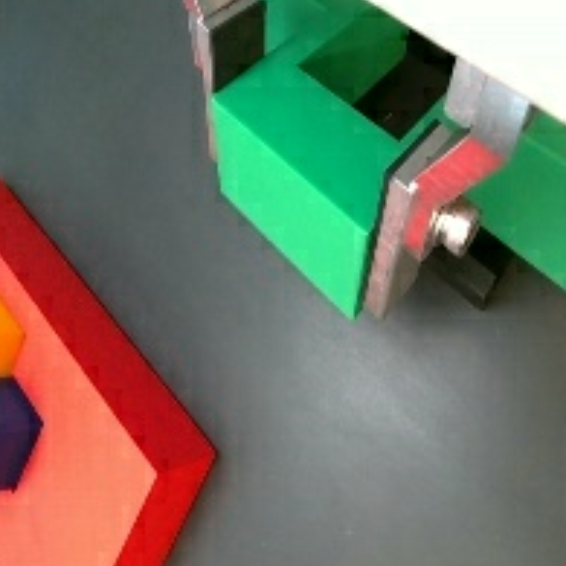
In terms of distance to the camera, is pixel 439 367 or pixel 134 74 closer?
pixel 439 367

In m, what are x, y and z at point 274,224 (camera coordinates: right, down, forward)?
(-0.003, -0.015, 0.155)

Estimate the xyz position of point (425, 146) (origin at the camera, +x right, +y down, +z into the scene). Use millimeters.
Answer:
(35, -25, 112)

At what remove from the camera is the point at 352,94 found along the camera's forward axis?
19.2cm

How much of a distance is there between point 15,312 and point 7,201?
9.7cm

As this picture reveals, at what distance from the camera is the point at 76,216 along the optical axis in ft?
0.969

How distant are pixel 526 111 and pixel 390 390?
13.4 cm

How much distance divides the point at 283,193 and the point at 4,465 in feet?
0.567

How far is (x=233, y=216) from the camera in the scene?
25.0 cm

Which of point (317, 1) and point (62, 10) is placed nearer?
point (317, 1)

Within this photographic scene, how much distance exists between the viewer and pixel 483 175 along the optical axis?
0.334 ft

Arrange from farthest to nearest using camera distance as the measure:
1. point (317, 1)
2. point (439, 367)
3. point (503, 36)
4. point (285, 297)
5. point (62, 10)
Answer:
1. point (62, 10)
2. point (285, 297)
3. point (439, 367)
4. point (317, 1)
5. point (503, 36)

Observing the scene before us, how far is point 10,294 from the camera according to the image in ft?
0.772

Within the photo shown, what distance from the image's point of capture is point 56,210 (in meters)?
0.303

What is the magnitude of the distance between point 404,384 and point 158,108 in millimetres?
188

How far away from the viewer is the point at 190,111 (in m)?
0.268

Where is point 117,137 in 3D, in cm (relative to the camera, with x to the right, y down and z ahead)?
(-10.5, -6.9, 28.8)

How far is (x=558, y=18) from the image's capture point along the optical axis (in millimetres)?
62

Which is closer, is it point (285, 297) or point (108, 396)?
point (108, 396)

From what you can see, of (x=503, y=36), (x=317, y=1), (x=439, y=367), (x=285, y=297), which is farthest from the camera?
(x=285, y=297)

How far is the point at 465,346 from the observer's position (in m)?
0.199

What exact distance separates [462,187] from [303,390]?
0.137 m

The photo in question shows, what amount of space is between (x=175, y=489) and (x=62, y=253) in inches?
6.06
